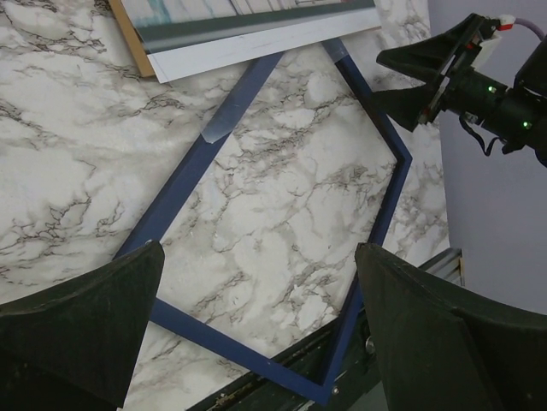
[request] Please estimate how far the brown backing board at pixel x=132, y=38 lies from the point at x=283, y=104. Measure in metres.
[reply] 0.193
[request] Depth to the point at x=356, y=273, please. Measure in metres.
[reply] 0.522
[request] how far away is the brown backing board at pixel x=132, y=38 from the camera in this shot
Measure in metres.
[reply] 0.289
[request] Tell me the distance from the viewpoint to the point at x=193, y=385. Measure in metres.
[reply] 0.342
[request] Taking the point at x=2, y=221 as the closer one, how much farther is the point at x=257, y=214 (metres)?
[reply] 0.156
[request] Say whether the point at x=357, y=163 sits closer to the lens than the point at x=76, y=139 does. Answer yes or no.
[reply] No
